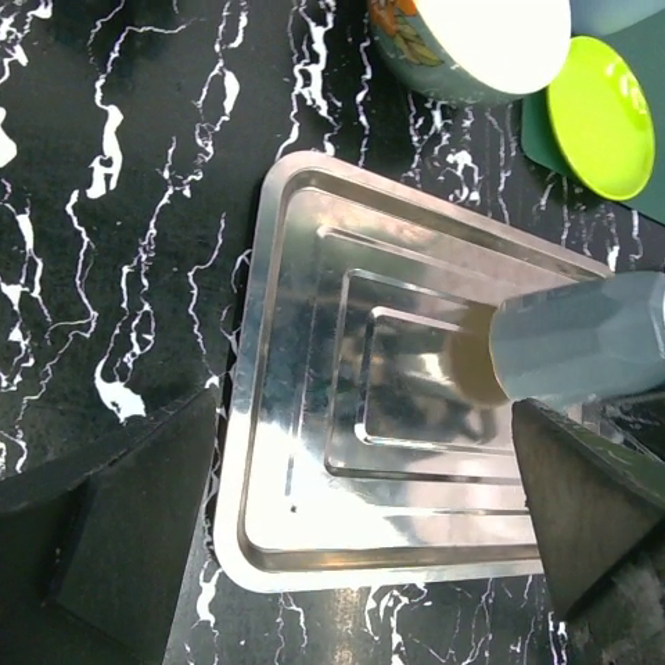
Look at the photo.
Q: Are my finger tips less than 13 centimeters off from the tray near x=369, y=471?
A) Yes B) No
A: B
